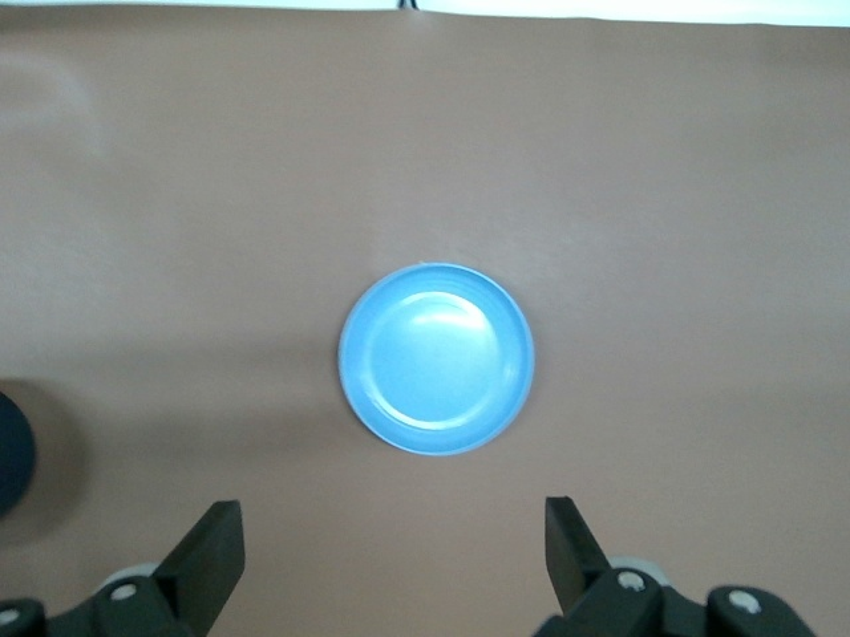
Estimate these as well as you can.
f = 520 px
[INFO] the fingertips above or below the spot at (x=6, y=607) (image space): above
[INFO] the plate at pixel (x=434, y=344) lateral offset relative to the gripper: right by 0.8 in
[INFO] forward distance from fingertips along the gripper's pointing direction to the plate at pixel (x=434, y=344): 14.8 in
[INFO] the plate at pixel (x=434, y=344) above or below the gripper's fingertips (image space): above
